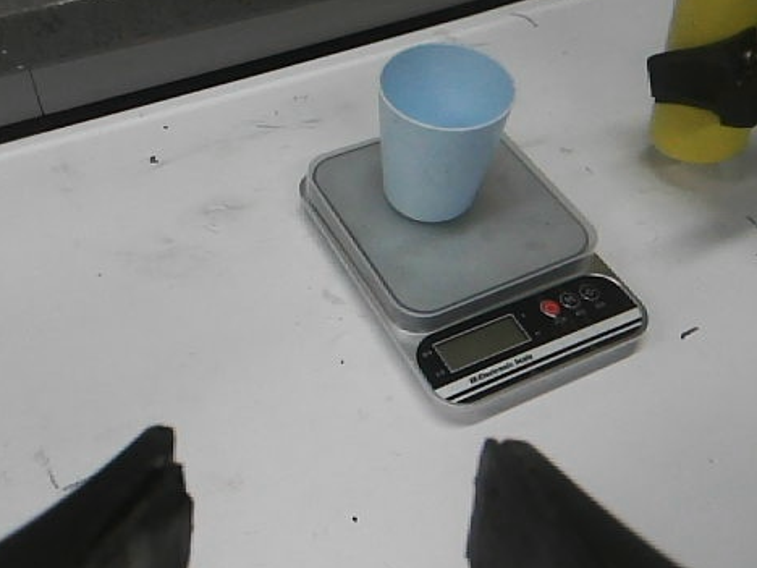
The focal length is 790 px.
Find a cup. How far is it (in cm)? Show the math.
Location: (447, 94)
Edges: (446, 44), (446, 219)
Size in pixels = 219 - 44 = 175 px
True size: about 10.0 cm
Distance = focal length * true size / size in pixels = 790 * 10.0 / 175 = 45.1 cm
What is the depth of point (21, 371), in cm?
45.1
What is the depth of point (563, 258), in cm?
47.4
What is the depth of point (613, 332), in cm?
46.1
